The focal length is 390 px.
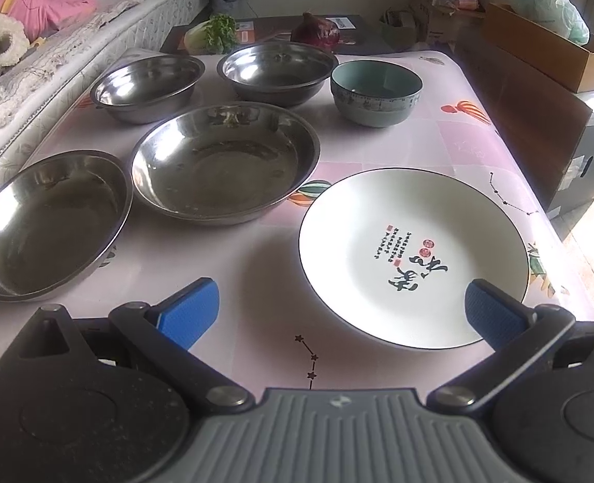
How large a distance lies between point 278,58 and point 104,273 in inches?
16.51

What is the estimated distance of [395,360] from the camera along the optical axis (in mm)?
262

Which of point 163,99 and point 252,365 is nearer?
point 252,365

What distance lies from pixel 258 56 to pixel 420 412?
58.9 cm

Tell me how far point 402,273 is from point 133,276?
22.7cm

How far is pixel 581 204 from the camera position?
103.7 cm

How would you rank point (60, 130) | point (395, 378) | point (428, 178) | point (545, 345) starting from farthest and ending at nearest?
point (60, 130) → point (428, 178) → point (395, 378) → point (545, 345)

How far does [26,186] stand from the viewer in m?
0.361

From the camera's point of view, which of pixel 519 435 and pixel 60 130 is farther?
pixel 60 130

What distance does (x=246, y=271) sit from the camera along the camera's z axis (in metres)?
0.321

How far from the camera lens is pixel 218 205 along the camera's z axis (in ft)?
1.215

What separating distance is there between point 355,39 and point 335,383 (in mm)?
820

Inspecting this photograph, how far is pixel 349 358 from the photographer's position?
10.46 inches

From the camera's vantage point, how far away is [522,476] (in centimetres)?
3.9

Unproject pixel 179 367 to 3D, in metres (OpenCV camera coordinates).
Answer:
(-0.023, 0.024, 0.069)

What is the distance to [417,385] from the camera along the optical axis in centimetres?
24.9

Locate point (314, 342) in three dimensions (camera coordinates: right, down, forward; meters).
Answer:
(0.012, 0.074, 0.275)

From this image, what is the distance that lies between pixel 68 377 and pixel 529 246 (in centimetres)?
36.8

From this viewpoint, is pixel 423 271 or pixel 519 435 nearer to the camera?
pixel 519 435

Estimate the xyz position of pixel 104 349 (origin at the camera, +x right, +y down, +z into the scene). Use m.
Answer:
(-0.048, 0.028, 0.085)

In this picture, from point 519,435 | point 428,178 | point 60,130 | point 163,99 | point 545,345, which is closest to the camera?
point 519,435

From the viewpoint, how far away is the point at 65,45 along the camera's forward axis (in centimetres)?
62.7

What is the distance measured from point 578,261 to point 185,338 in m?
1.158
